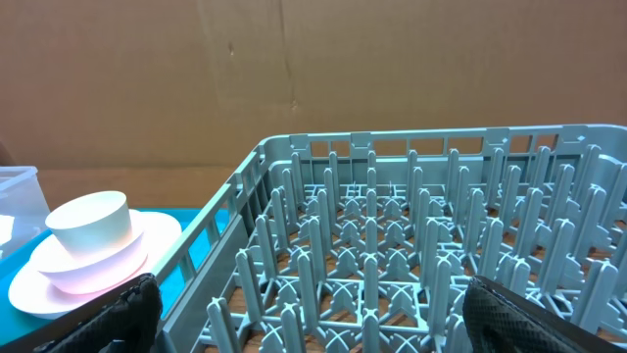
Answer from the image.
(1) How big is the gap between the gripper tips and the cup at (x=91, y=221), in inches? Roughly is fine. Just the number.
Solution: 13
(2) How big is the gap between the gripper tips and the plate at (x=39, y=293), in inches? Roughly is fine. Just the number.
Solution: 16
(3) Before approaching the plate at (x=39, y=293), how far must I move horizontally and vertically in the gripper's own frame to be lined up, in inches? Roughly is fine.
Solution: 12 to the left, 7 down
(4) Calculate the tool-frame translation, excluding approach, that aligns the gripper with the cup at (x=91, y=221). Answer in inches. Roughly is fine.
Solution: 9 to the left, 4 down
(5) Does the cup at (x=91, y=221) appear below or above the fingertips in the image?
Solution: above
